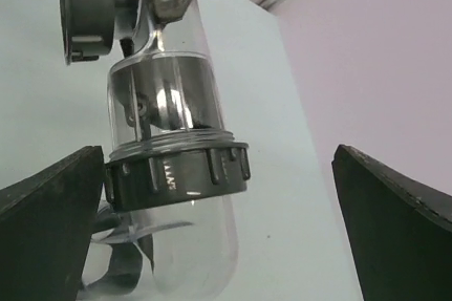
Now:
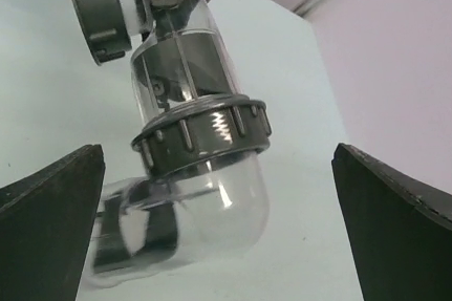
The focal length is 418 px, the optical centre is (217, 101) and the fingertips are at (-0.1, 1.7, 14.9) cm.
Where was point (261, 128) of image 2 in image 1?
[239, 173]
